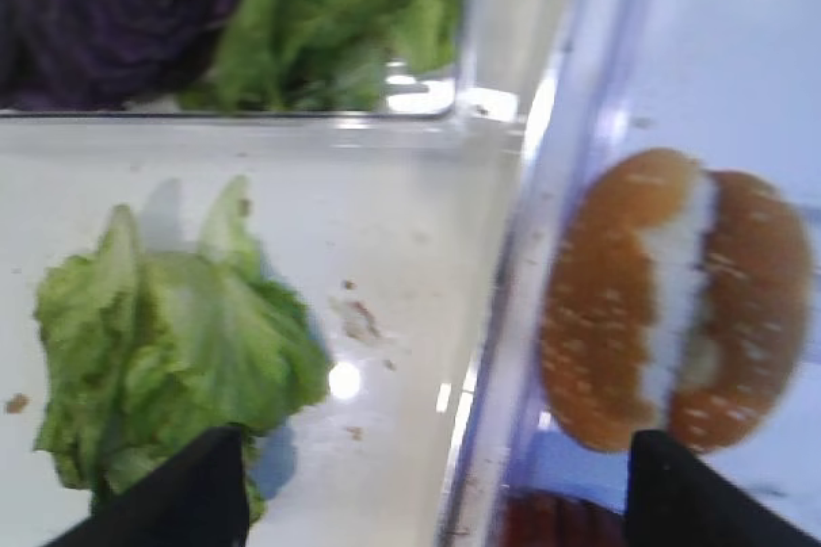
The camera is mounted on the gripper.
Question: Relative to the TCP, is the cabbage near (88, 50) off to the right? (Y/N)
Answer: N

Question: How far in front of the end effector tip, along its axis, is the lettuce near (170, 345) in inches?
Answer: 4.8 in more.

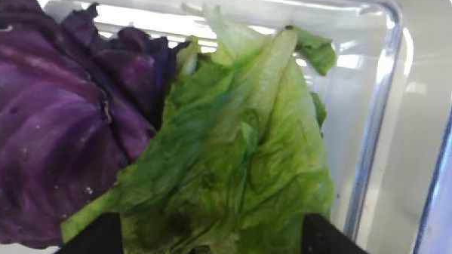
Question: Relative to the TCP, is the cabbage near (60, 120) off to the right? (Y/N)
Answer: N

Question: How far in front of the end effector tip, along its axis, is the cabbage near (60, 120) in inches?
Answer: 1.2 in more.

